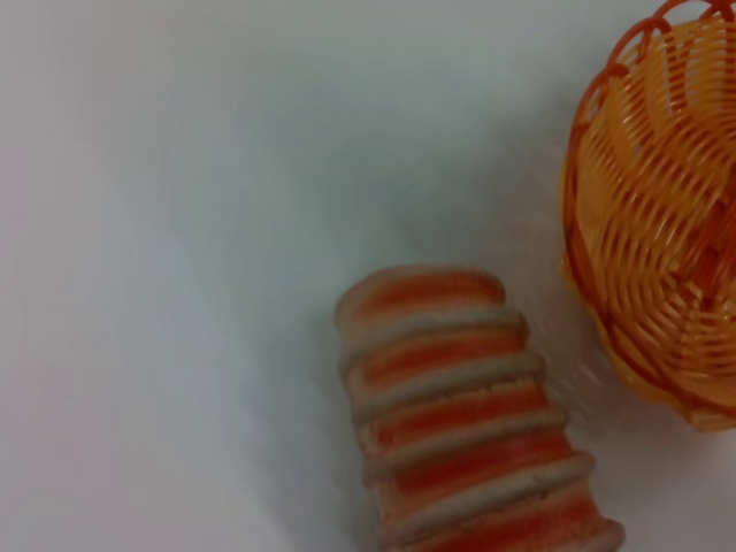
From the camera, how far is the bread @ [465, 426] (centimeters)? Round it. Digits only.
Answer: 18
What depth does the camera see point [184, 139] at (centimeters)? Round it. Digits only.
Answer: 26
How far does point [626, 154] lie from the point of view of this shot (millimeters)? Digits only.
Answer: 250
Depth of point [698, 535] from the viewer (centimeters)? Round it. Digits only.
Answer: 22
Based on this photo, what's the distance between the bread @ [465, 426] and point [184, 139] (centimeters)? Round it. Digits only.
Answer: 15
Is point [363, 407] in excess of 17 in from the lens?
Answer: No
